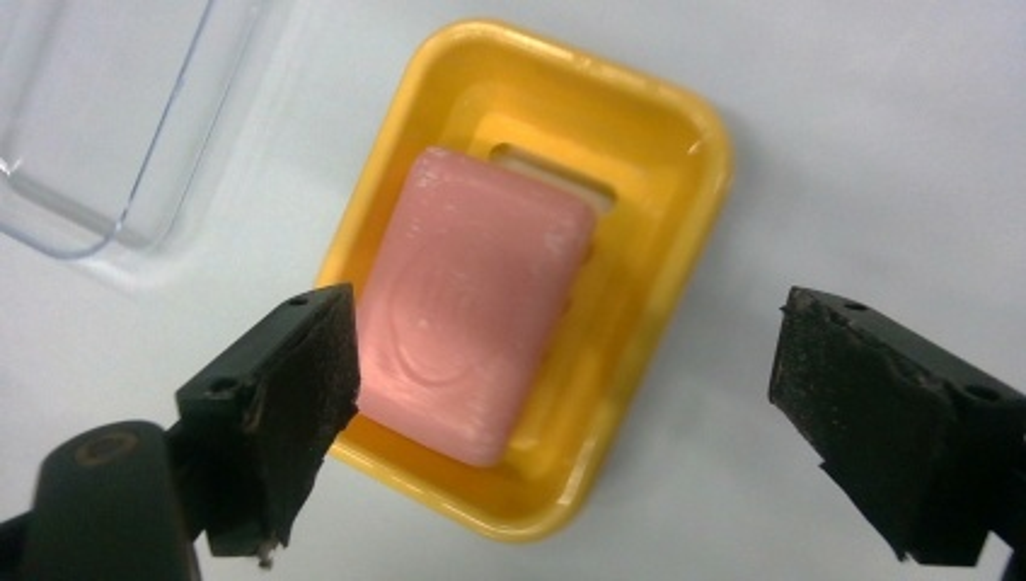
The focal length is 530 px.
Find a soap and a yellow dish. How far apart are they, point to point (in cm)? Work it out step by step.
Soap: pixel (473, 320), depth ≈ 13.4 cm
Yellow dish: pixel (659, 146), depth ≈ 14.7 cm
Offset in the image plane ≈ 7.0 cm
Depth offset = 14.7 - 13.4 = 1.3 cm
Total distance = sqrt(offset in the image plane^2 + depth offset^2) = sqrt(7.0^2 + 1.3^2) = 7.1 cm
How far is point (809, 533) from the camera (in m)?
0.160
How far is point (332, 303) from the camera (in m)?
0.087
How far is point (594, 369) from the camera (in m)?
0.153
